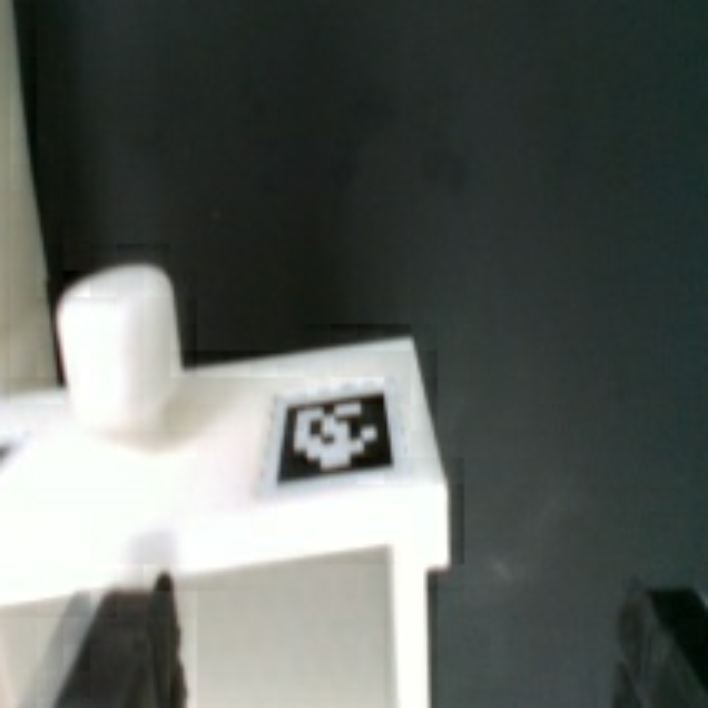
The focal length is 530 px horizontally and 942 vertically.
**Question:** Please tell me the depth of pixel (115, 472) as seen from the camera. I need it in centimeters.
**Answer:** Roughly 9.4 cm.

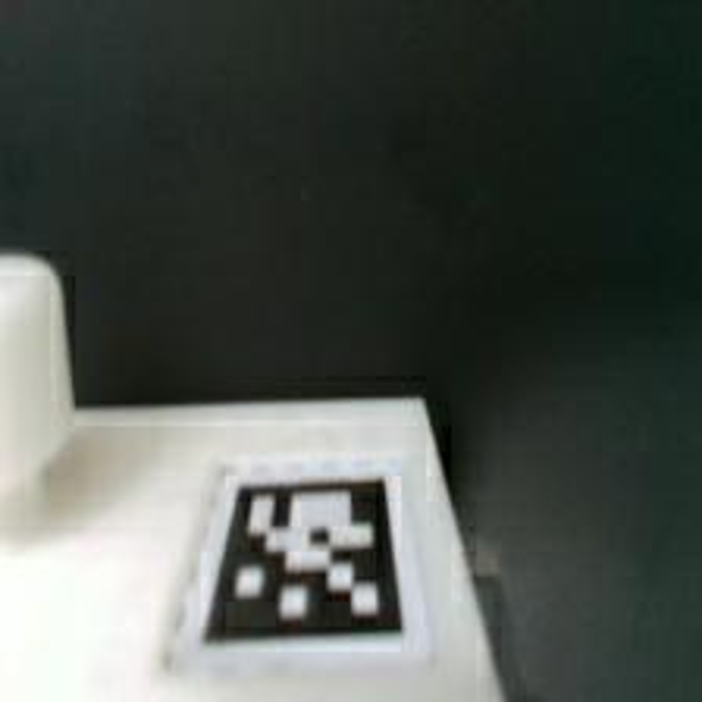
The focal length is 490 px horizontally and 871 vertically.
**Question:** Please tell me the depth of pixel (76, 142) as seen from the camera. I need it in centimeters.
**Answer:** Roughly 7.6 cm.

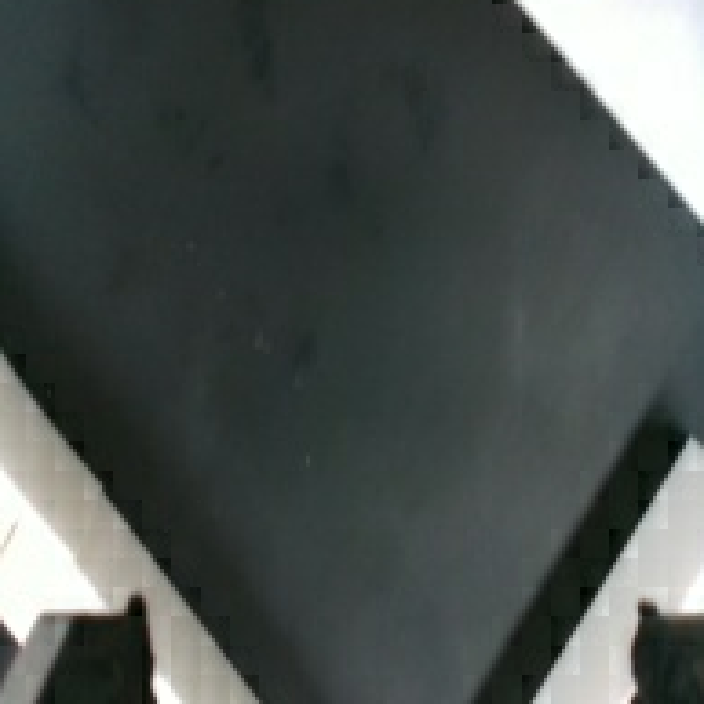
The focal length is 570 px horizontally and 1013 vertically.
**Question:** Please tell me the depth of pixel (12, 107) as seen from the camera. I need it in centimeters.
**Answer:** Roughly 17.2 cm.

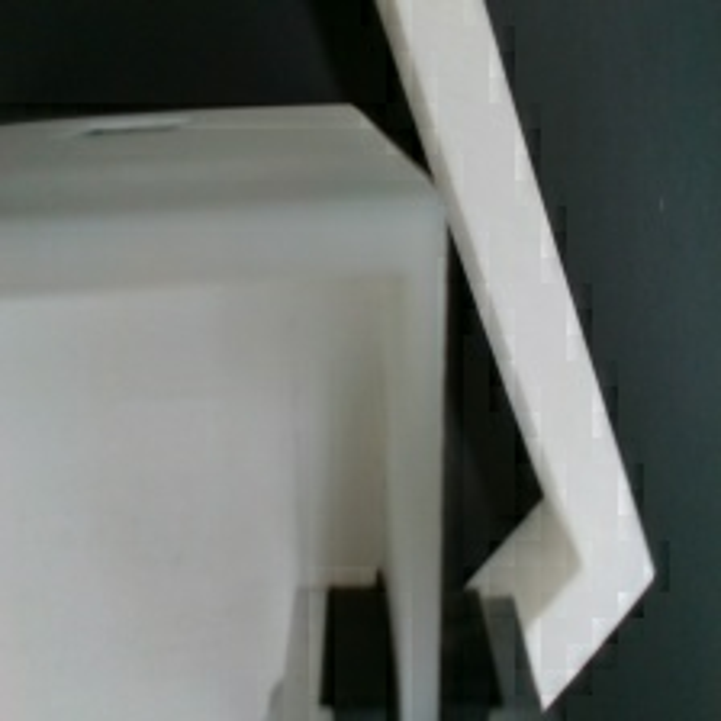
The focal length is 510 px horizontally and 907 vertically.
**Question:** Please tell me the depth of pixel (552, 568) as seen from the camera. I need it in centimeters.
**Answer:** Roughly 18.0 cm.

